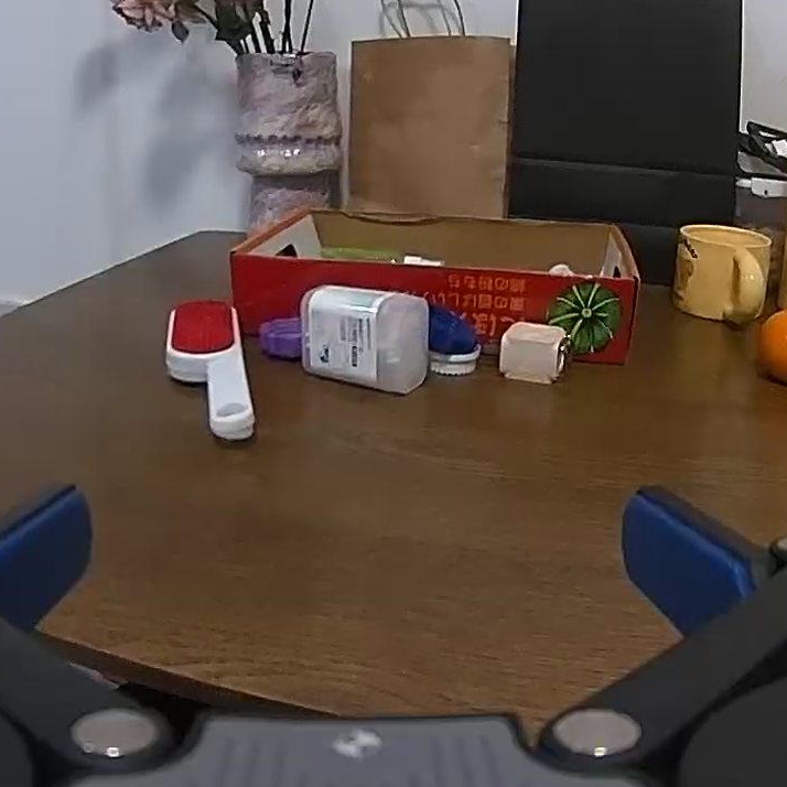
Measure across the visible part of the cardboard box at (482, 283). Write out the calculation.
Real size: about 32.7 cm
Edge pixels: (230, 263), (637, 296)
Size in pixels = sqrt((637 - 230)^2 + (296 - 263)^2) = 408 px
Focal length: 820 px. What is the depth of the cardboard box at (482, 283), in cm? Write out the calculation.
Distance from the camera = focal length * real size / size in pixels = 820 * 32.7 / 408 = 65.7 cm
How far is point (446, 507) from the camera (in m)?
0.423
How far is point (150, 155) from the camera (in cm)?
116.5
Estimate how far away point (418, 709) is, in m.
0.276
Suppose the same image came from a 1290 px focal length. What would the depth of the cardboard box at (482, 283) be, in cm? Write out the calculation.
Distance from the camera = focal length * real size / size in pixels = 1290 * 32.7 / 408 = 103.4 cm
